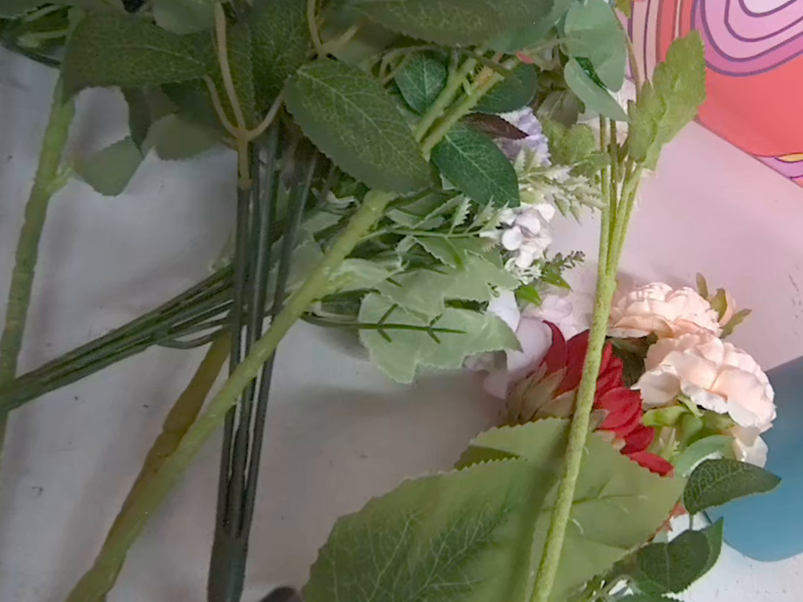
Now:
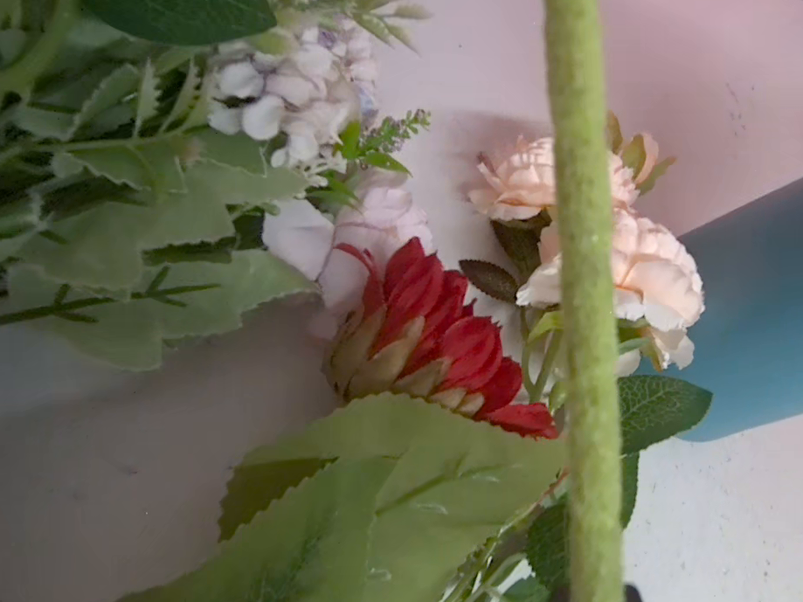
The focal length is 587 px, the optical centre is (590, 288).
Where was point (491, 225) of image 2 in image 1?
[607, 347]
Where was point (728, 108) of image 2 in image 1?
[791, 296]
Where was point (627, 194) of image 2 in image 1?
[714, 328]
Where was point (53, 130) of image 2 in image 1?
[407, 223]
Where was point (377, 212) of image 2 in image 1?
[549, 312]
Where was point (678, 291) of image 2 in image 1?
[755, 397]
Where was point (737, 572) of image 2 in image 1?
out of view
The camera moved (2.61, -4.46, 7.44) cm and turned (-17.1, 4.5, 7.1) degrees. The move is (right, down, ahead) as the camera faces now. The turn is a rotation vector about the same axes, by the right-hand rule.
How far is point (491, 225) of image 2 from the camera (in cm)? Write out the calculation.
Same point in image 1: (607, 347)
Lens distortion: small
Corrected for the turn = (607, 347) rotated by (17.1, -4.5, -7.1) degrees = (557, 171)
Shift in x = 557 − 491 = 66 px
Pixels from centre = 557 − 590 = -33 px
Depth = (focal length × move right − pixels from centre × move ahead) / shift = (587 × 2.61 − (-33) × 7.44) / 66 = (1532.07 − (-245.52)) / 66 = 1777.59 / 66 = 26.9 cm
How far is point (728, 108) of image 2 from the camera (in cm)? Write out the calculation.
Same point in image 1: (791, 296)
Lens distortion: small, but non-square pixels can throw off triangulation
Depth by eye ≈ 46.6 cm
